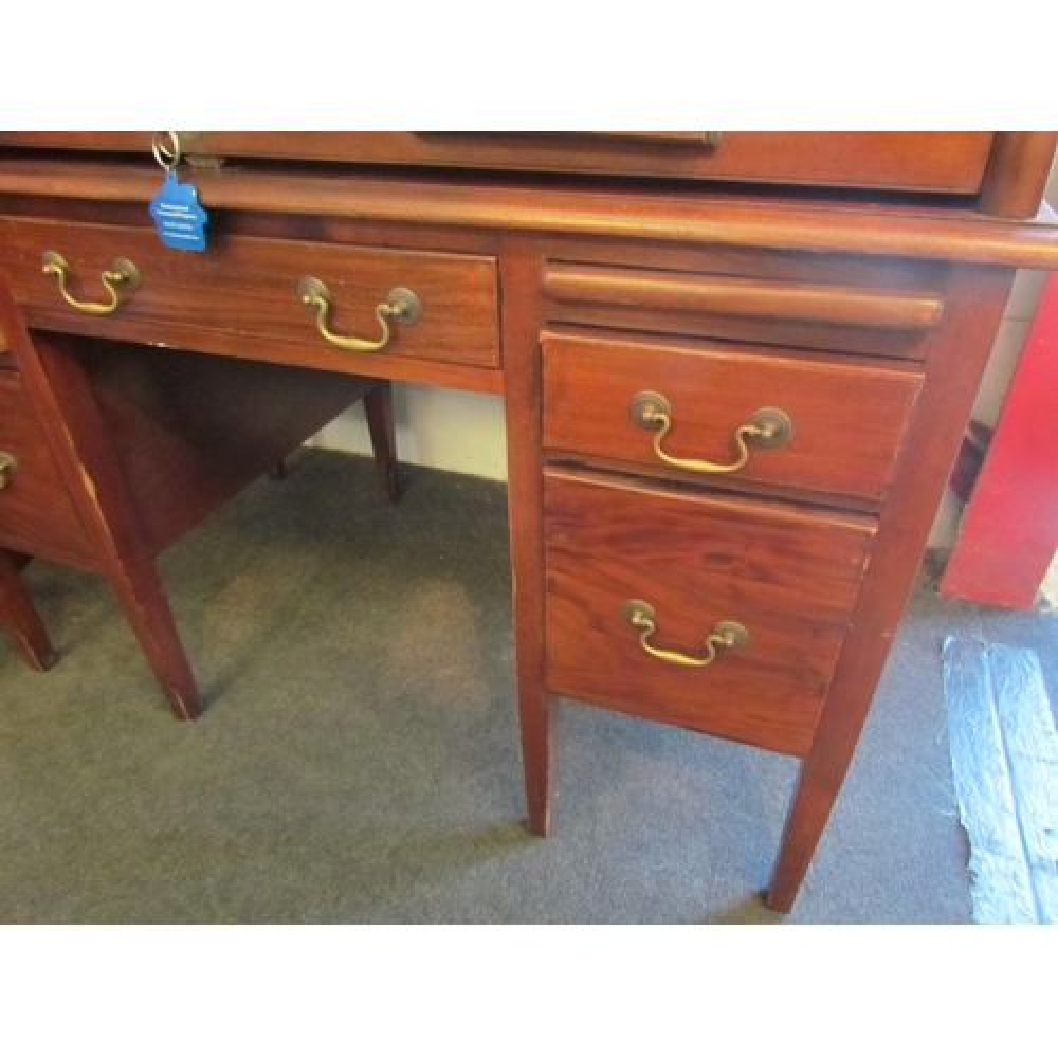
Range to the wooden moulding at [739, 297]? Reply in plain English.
The wooden moulding at [739, 297] is at a depth of 842 millimetres.

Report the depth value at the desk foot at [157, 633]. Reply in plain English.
The image puts the desk foot at [157, 633] at a depth of 1416 millimetres.

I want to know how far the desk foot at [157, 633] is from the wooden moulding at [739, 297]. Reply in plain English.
Measured point to point, the desk foot at [157, 633] and the wooden moulding at [739, 297] are 927 millimetres apart.

